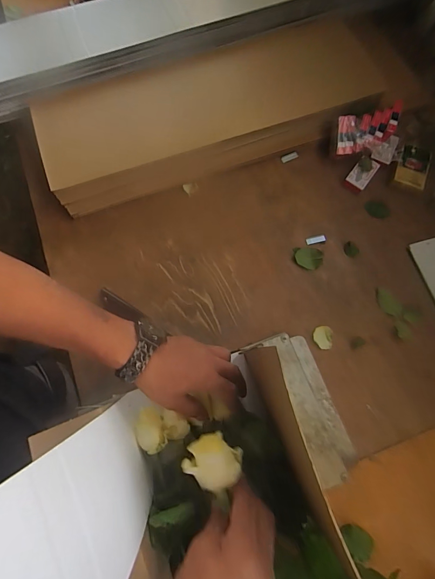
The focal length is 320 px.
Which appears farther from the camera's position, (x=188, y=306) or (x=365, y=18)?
(x=365, y=18)

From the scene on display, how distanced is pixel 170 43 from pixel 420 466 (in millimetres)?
857

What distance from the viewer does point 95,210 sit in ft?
1.879

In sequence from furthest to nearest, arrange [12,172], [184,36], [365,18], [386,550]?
[12,172]
[365,18]
[184,36]
[386,550]

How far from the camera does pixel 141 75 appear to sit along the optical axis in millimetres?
578

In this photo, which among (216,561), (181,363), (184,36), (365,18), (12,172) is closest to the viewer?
(216,561)

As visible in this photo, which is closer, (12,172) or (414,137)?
(414,137)

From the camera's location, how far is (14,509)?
0.201 metres

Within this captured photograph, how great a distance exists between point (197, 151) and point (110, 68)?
0.838 ft

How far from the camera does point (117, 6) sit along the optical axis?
22.65 inches

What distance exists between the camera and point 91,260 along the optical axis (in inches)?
22.18

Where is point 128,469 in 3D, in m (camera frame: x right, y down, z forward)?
(-0.096, 0.192, 0.362)

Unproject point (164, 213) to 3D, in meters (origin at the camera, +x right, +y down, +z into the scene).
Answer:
(-0.098, -0.141, 0.581)

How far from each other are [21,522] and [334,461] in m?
0.414

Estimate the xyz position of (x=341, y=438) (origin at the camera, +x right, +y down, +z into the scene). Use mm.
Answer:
(182, 216, 502)

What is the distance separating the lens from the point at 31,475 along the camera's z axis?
220 millimetres

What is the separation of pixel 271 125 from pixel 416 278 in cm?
37.5

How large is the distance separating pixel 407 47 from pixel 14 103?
879mm

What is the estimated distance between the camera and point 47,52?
54.9 cm

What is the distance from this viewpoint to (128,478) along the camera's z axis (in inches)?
13.95

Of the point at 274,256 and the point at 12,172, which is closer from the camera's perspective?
the point at 274,256

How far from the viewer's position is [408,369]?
1.767 feet

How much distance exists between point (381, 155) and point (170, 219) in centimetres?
41.6
